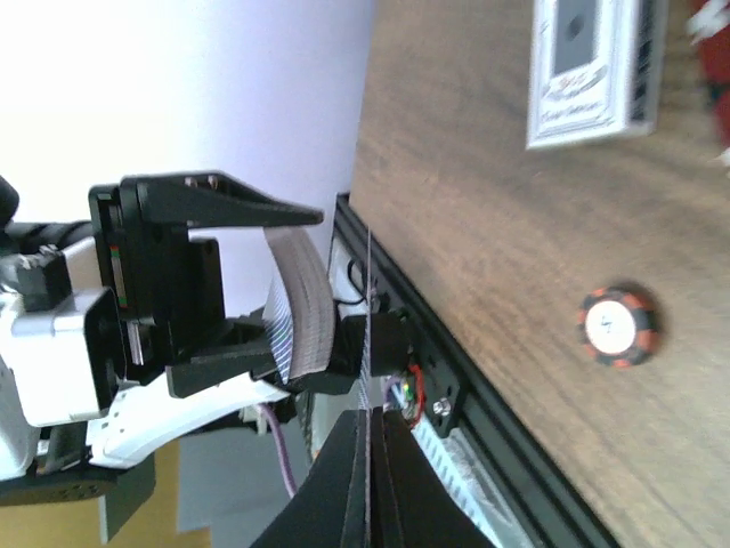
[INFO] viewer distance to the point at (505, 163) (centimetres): 30.6
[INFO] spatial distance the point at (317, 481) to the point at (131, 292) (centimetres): 17.9
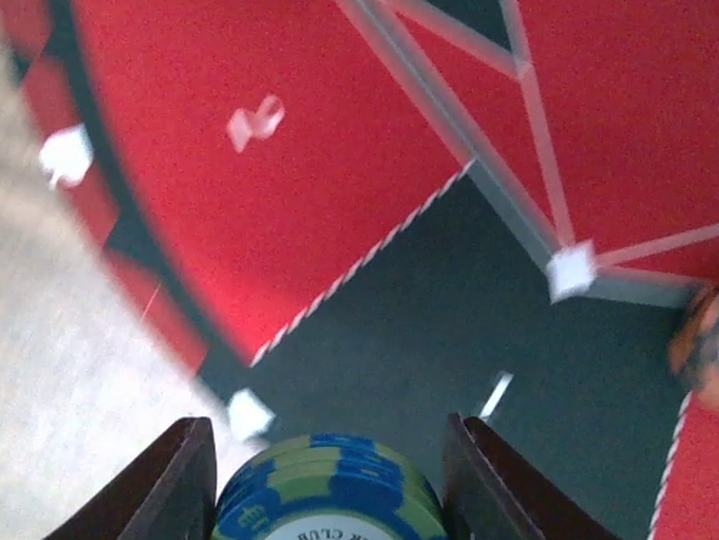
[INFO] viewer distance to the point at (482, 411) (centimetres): 17.8
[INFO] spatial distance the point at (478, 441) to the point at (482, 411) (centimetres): 10.4
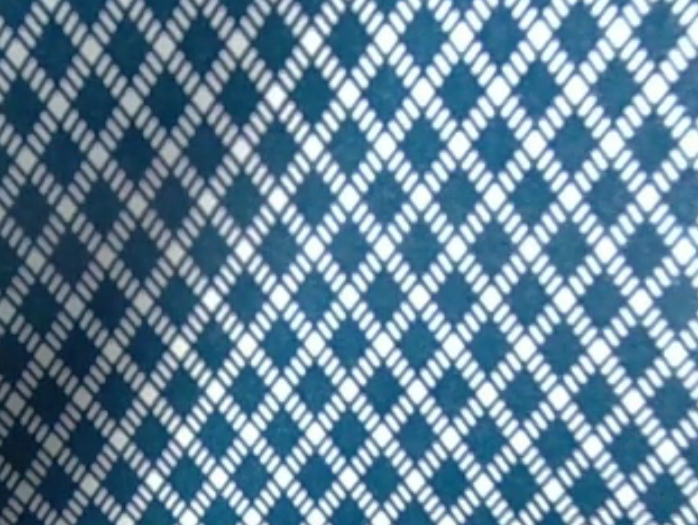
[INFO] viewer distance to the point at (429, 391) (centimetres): 5.4
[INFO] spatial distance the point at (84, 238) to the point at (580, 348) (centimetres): 3.0
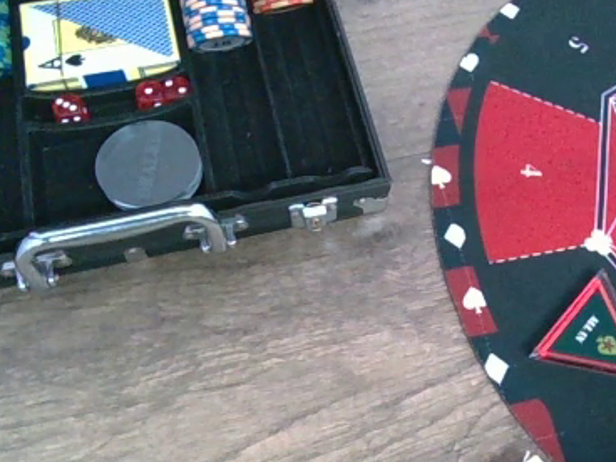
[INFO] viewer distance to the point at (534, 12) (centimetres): 46.7
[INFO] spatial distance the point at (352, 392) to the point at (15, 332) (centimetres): 18.7
